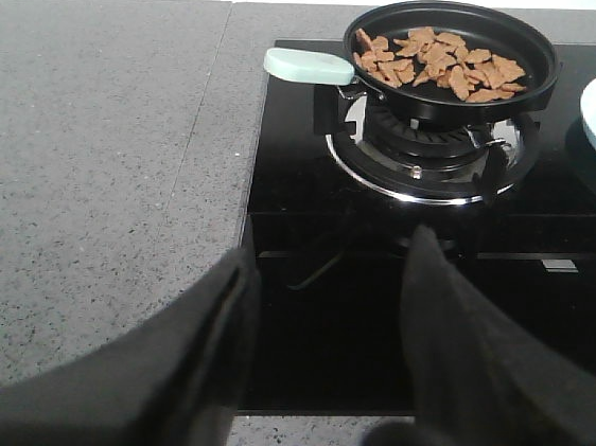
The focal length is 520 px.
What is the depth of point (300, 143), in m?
0.450
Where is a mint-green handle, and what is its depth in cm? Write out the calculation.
Position in the image: (293, 65)
Edges: (264, 62), (353, 72)
Span in pixels = sqrt((353 - 264)^2 + (72 - 62)^2) = 90 px
True span: about 5.9 cm
Distance = focal length * true span / span in pixels = 520 * 5.9 / 90 = 34.1 cm
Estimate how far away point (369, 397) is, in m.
0.287
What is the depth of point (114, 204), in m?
0.396
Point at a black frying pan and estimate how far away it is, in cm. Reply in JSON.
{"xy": [486, 28], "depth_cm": 45.6}
